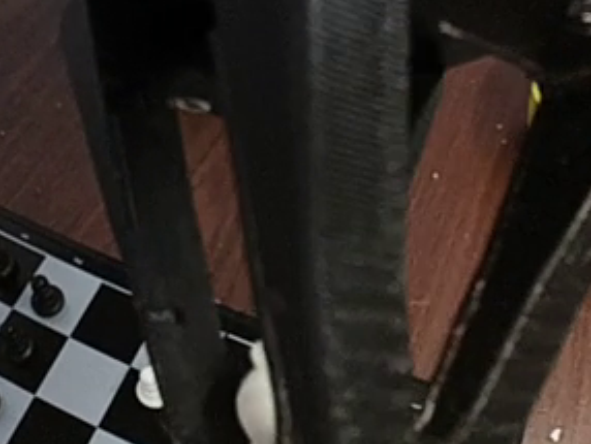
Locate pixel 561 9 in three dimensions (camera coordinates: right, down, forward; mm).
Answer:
(27, -21, 65)

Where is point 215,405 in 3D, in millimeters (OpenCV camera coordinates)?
(-11, 27, 98)

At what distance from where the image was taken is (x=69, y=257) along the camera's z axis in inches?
12.73

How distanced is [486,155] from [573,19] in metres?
0.348

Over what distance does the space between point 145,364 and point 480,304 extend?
0.806ft

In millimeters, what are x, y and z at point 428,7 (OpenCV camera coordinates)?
(13, -21, 67)

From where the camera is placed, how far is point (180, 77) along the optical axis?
10.1 centimetres

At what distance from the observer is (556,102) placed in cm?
7.9

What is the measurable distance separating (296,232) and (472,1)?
3.0 cm

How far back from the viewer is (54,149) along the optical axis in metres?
0.376

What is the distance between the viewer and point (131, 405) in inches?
11.35

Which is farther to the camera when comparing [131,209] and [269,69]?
[131,209]

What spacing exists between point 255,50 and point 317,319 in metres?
0.023

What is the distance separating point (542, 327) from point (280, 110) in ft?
0.126

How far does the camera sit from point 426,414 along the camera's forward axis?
0.072 m

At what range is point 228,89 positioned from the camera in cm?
6.0

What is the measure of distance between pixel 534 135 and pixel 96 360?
0.842 feet

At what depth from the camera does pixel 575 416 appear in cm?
31.8

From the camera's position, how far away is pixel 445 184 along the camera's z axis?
1.275ft
